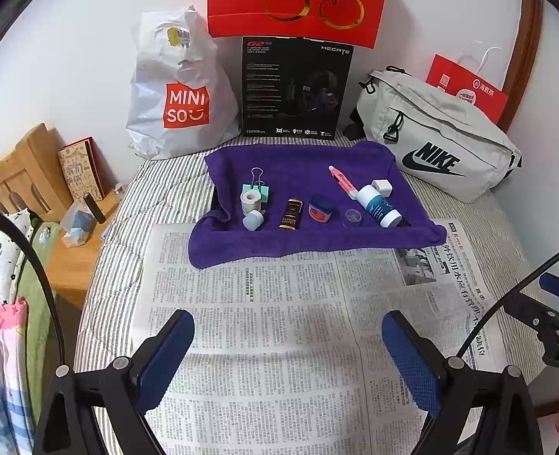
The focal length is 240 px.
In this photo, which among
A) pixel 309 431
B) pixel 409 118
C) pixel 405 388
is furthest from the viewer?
pixel 409 118

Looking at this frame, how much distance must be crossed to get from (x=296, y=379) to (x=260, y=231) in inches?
7.07

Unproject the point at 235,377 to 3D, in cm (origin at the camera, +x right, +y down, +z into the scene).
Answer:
(-4.8, 15.7, 21.2)

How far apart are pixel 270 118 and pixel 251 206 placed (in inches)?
9.87

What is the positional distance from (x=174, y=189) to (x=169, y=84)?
19.4 centimetres

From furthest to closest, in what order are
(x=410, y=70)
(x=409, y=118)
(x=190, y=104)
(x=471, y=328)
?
(x=410, y=70) → (x=409, y=118) → (x=190, y=104) → (x=471, y=328)

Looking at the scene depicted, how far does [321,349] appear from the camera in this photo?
236 mm

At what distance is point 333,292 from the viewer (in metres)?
0.288

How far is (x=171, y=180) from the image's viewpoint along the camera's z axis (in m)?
0.415

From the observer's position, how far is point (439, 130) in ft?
1.220

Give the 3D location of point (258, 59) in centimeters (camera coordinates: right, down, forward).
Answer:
(-4.2, -31.9, 37.0)

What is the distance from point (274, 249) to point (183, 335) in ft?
0.724

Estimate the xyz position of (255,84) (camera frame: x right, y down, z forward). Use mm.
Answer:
(-49, -286, 412)

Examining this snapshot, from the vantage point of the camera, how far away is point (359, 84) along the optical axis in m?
0.461

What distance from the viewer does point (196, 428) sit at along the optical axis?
0.564 ft

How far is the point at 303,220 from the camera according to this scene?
1.166ft

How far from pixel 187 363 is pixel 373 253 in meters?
0.286

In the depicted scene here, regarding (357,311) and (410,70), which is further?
(410,70)

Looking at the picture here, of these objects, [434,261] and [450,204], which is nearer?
[434,261]

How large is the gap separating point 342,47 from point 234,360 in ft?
1.732

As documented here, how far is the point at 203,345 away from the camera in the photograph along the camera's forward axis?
234mm

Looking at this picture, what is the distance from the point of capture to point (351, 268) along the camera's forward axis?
1.022ft

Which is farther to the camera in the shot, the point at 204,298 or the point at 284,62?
the point at 284,62
